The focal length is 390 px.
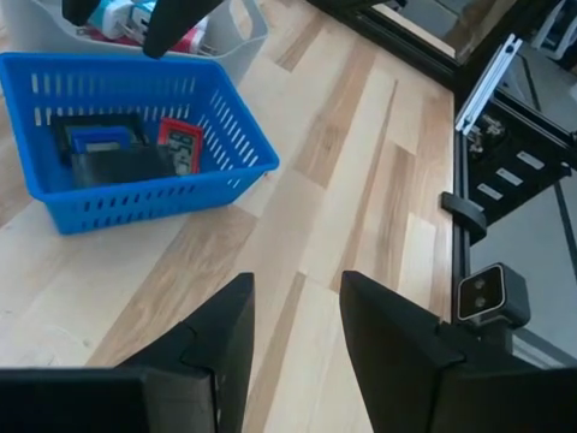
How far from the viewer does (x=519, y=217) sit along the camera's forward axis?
93.48 inches

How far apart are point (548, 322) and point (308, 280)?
205.5cm

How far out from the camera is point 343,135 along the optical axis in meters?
0.434

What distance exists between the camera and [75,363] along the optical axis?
7.83 inches

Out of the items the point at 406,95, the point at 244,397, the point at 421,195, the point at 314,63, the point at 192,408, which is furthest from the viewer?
the point at 406,95

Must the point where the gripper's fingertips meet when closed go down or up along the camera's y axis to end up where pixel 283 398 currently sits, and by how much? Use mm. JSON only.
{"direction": "down", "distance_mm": 92}

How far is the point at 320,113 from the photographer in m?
0.441

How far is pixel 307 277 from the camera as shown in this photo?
0.981 ft

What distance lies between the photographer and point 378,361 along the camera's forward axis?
0.081 m

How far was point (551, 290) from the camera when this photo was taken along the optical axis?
206.5 centimetres

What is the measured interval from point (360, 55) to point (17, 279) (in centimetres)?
51.9

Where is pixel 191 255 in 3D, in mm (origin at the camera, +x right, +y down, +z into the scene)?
(-67, 27, 266)

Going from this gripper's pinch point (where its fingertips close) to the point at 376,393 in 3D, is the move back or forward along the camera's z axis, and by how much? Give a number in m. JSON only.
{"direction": "back", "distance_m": 0.027}

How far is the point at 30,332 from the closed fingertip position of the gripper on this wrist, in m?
0.171

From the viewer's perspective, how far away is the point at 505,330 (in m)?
0.297

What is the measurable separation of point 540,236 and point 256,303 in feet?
8.398

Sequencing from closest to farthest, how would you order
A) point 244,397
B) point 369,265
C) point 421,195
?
point 244,397 → point 369,265 → point 421,195

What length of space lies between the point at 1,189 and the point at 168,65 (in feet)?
0.466

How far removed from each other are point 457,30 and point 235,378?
261.1 centimetres

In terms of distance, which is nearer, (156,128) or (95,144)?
(95,144)

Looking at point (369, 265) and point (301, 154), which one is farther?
point (301, 154)

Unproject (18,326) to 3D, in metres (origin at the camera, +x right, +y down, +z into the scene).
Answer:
(-0.143, 0.058, 0.197)

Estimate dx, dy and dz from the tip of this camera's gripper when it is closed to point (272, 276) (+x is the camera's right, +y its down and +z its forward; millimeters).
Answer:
(-16, 24, 176)

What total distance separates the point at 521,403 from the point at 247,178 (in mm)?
233

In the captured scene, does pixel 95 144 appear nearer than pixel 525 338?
Yes

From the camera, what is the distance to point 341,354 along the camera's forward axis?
27.3cm

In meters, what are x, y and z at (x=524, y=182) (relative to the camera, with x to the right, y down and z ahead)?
(0.408, -0.059, 0.692)
